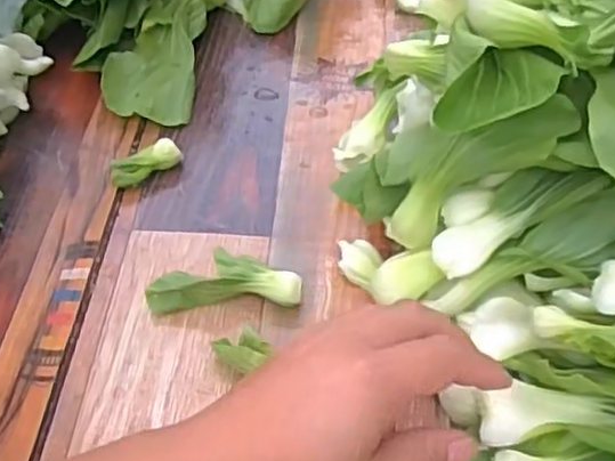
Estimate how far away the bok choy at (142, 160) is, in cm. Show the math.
Edges: (111, 179), (178, 147)
Actual size: about 5.3 cm
Size in the image = sqrt((178 - 111)^2 + (179 - 147)^2) = 74 px
Focal length: about 750 px
Distance = focal length * actual size / size in the image = 750 * 5.3 / 74 = 53.7 cm
